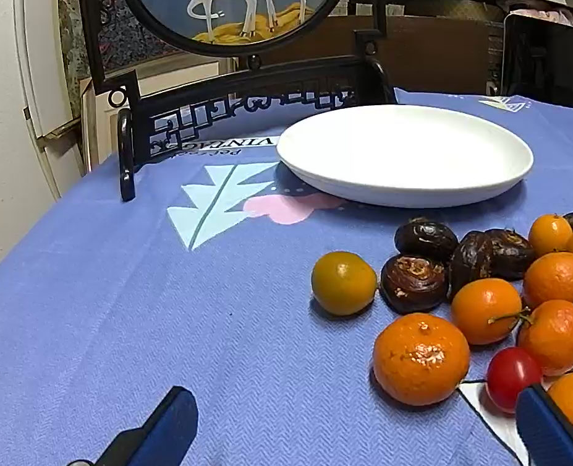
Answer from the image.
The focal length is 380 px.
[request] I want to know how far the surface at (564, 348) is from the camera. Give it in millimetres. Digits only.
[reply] 136
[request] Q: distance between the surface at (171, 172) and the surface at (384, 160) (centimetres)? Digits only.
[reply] 24
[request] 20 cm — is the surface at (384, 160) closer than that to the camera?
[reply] No
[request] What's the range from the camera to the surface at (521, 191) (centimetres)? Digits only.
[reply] 32
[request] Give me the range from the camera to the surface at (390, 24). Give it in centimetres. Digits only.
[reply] 106
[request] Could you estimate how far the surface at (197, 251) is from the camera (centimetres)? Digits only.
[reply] 29
